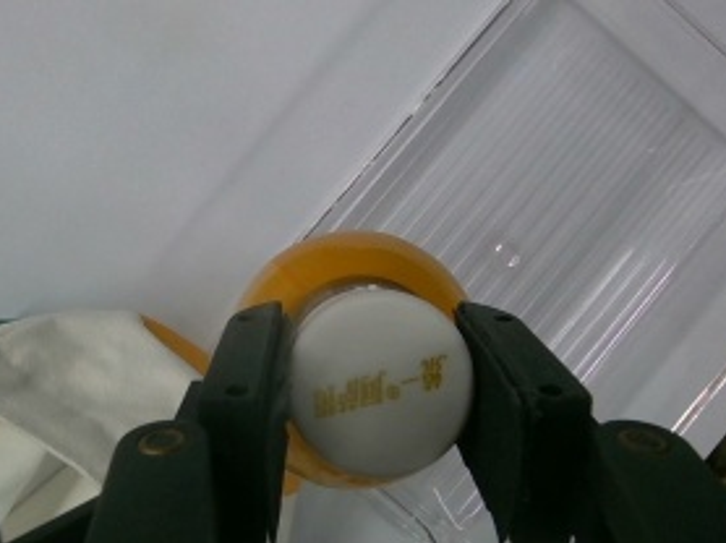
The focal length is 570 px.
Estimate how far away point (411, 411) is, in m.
0.090
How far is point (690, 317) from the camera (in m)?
0.293
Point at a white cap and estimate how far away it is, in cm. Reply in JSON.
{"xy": [382, 372], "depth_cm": 9.0}
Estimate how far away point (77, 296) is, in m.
0.275
